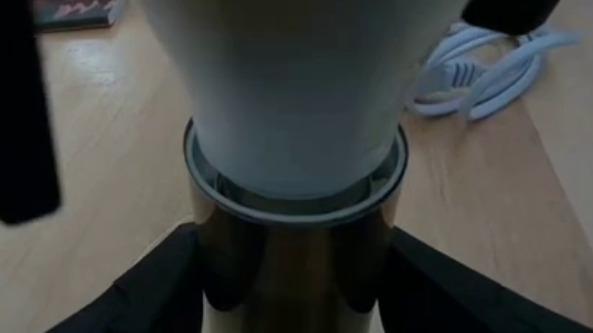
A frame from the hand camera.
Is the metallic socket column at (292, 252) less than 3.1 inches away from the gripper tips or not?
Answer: Yes
